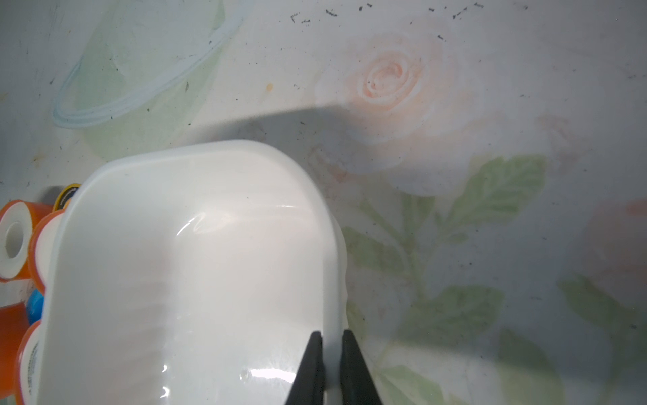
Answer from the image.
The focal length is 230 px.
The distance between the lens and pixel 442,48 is 14.5 cm.
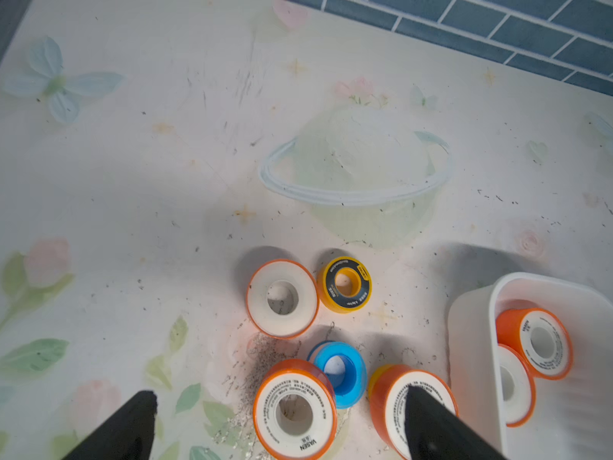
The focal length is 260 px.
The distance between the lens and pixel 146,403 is 7.6 cm.
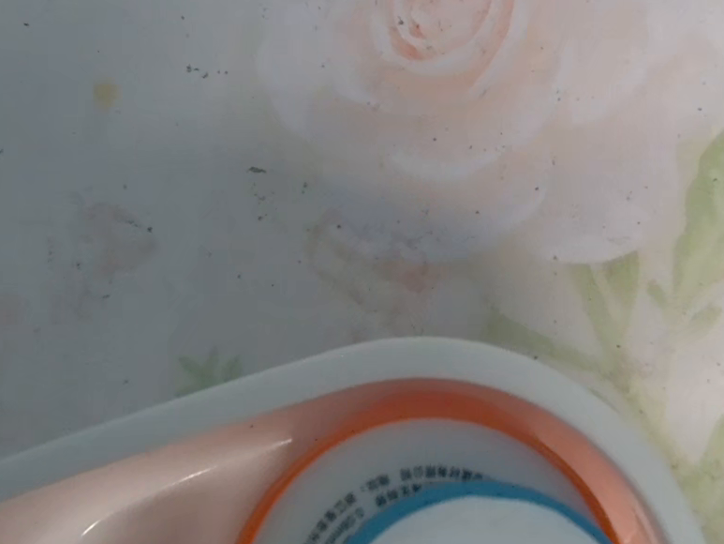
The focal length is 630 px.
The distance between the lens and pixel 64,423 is 17.2 cm.
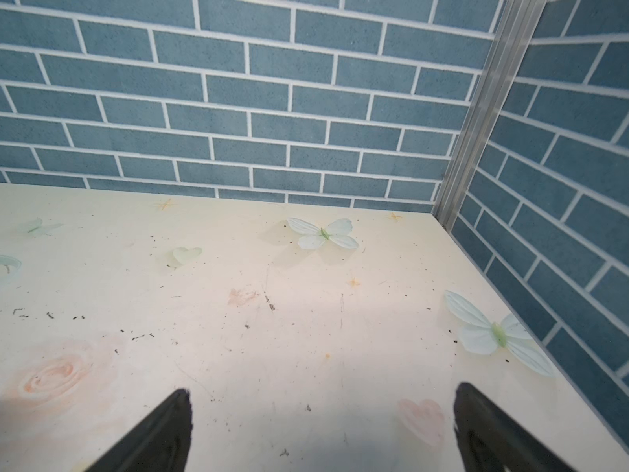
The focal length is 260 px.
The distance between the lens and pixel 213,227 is 39.0 cm.
